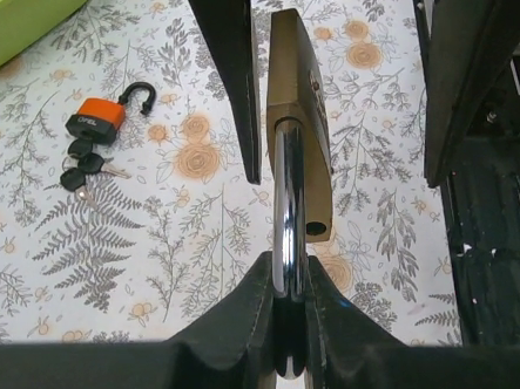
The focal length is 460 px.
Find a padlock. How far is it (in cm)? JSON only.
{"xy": [96, 122], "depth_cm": 44.7}
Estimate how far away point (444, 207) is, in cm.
43.1
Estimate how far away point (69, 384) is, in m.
0.032
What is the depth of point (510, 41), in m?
0.145
